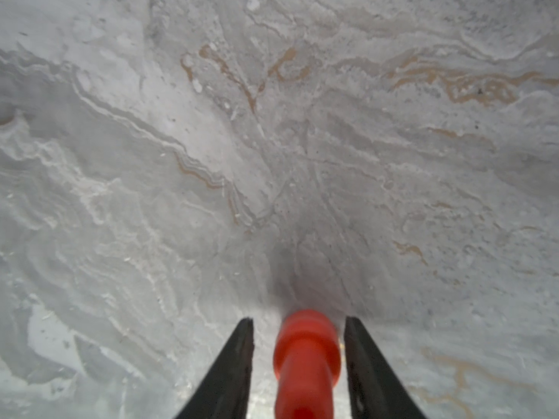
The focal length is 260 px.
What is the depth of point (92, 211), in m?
0.119
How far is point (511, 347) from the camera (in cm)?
10.6
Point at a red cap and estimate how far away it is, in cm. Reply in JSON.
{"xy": [306, 351], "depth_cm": 8.6}
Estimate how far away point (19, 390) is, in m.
0.122
